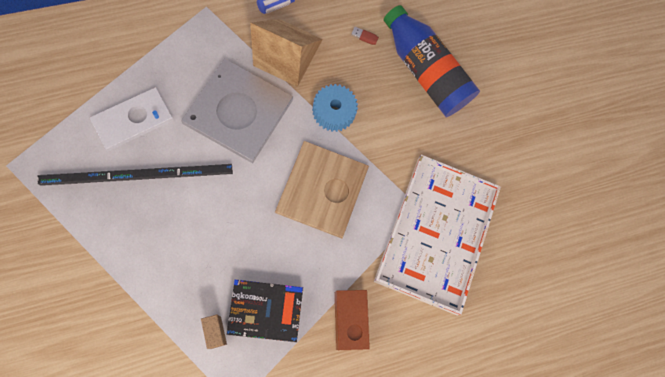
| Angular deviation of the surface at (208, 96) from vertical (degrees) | 90° |
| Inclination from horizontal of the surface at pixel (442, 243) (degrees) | 0° |
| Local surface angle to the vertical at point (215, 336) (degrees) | 90° |
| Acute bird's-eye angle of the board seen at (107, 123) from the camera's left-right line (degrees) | 30° |
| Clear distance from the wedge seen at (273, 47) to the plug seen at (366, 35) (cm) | 3.8 centimeters |
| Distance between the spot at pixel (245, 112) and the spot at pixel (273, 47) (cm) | 9.2 centimeters |
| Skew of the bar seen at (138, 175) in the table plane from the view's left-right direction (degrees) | 5° |
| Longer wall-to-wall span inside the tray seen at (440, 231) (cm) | 16.0 centimeters |
